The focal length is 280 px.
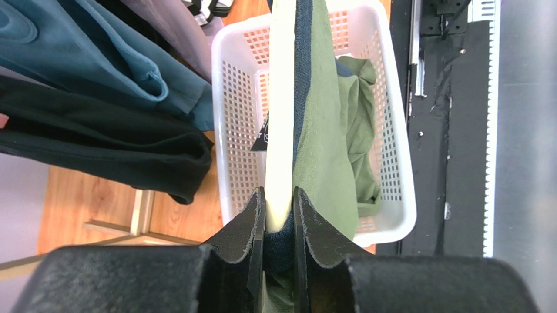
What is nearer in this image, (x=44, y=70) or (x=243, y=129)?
(x=44, y=70)

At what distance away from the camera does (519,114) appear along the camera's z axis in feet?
1.41

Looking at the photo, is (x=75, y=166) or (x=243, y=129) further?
(x=243, y=129)

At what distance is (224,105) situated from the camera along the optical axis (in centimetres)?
44.5

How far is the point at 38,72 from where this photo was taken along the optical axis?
1.026 ft

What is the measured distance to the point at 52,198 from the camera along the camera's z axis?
0.62 meters

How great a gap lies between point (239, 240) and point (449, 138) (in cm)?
46.8

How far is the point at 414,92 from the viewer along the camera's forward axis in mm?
472

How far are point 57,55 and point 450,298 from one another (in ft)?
1.20

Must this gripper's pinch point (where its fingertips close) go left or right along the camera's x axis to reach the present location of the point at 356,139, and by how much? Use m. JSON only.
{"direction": "right", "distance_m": 0.117}

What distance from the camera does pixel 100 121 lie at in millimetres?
235

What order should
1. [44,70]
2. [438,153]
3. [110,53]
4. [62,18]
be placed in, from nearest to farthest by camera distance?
[62,18]
[110,53]
[44,70]
[438,153]

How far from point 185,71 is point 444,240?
0.47 meters

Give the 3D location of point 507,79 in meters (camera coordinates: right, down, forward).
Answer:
(0.354, -0.125, 0.440)

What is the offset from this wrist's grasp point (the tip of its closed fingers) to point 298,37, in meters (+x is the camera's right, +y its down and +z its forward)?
(0.010, -0.088, 0.010)

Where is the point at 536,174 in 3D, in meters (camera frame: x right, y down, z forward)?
(0.381, 0.022, 0.419)

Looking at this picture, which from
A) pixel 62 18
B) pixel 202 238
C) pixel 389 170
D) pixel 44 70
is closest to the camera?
pixel 62 18

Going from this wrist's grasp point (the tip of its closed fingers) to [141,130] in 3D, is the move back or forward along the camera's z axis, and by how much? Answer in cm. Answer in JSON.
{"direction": "forward", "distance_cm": 13.4}

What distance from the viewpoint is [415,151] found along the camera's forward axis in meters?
0.46

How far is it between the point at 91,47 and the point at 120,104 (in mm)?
91

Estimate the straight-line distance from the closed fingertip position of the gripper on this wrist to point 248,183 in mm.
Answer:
332

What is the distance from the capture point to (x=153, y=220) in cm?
55.9

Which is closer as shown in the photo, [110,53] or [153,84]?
[110,53]

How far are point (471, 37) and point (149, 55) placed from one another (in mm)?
489

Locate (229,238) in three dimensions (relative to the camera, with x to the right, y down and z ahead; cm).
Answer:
(-1.5, 2.3, 8.1)

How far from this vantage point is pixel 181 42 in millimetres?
412

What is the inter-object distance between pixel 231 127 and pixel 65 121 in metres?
0.27
